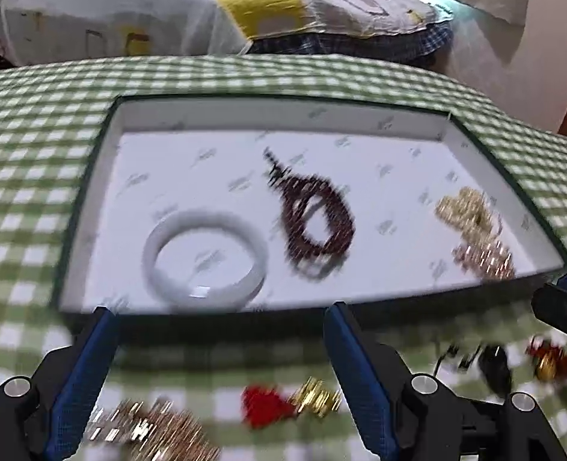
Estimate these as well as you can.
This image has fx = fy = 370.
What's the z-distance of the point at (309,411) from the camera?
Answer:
Roughly 15.6 centimeters
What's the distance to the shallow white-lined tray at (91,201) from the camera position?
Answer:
Roughly 20.1 centimeters
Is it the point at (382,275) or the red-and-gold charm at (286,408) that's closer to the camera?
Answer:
The red-and-gold charm at (286,408)
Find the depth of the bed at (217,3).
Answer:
Roughly 50.7 centimeters
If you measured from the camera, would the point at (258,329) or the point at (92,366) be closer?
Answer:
The point at (92,366)
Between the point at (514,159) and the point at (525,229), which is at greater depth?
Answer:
The point at (514,159)
